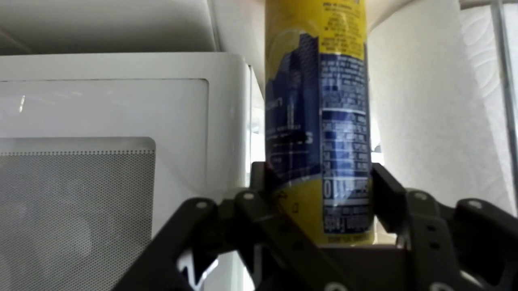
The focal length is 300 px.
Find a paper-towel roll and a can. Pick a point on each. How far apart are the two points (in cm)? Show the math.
Paper-towel roll: pixel (428, 101), depth ≈ 16.7 cm
Can: pixel (315, 117), depth ≈ 13.7 cm
Difference across the image ≈ 7.0 cm
Depth difference = 16.7 - 13.7 = 3.0 cm
Total distance = √(difference across the image² + depth difference²) = √(7.0² + 3.0²) = 7.6 cm
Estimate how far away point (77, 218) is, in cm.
20.2
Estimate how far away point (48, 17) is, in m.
0.197
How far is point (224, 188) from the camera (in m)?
0.191
